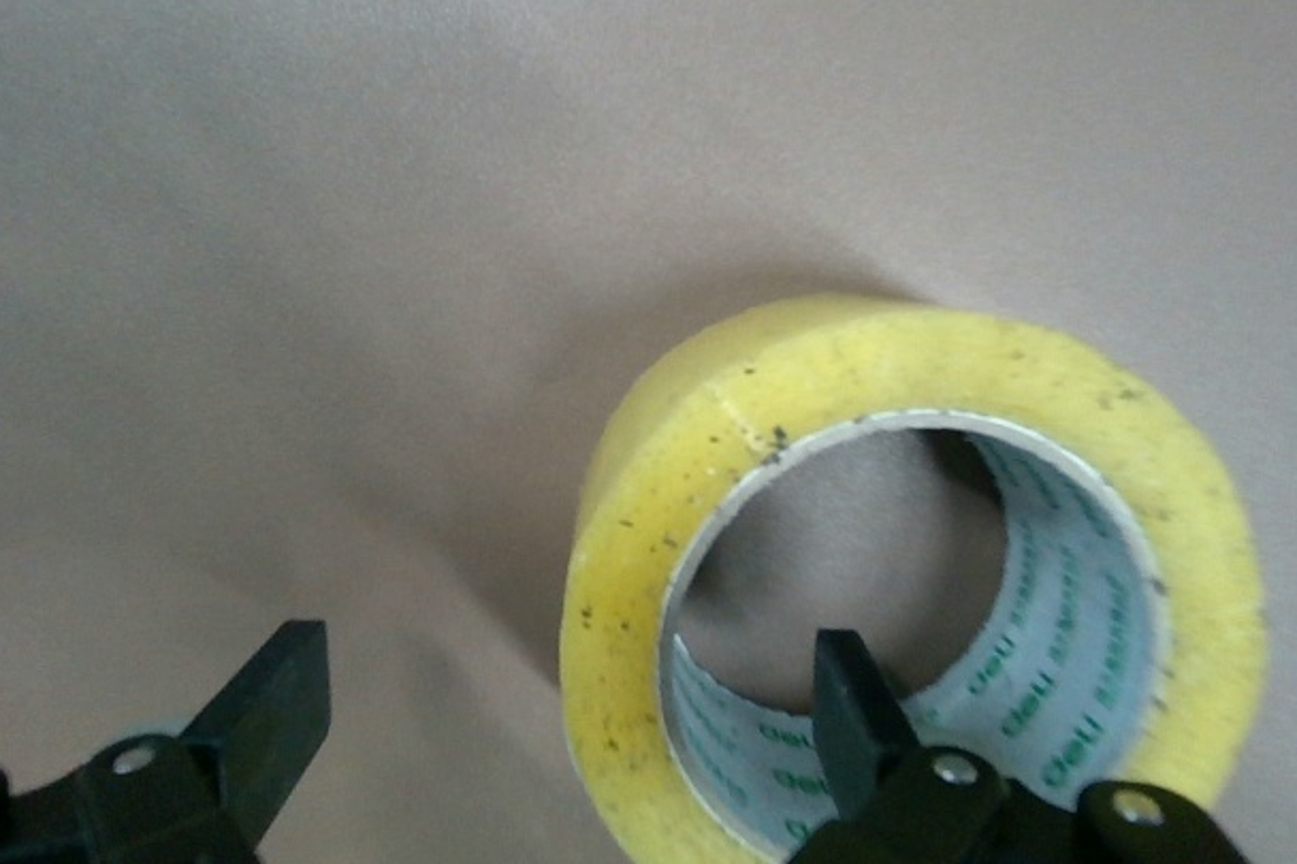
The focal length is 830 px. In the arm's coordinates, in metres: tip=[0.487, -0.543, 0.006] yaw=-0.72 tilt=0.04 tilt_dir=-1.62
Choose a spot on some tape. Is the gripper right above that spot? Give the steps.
Tape: pixel (1114, 662)
Going straight down, the gripper lands at: (574, 658)
Error right in the picture ~ 0.090 m
Error up in the picture ~ 0.016 m
Picture right, in the arm's axes = (cos(yaw), sin(yaw)) = (cos(-0.72), sin(-0.72)) = (0.752, -0.659)
Picture up, in the arm's axes = (-sin(yaw), cos(yaw)) = (0.659, 0.752)
Move = error right * picture right + error up * picture up = 0.090 * (0.752, -0.659) + 0.016 * (0.659, 0.752) = (0.078, -0.047) m
New position = tip + move = (0.487, -0.543) + (0.078, -0.047) = (0.565, -0.590) m
Distance to move = sqrt(0.078**2 + (-0.047)**2) = 0.091 m
Lined up (within 0.02 m)? 0.091 >= 0.02, so no
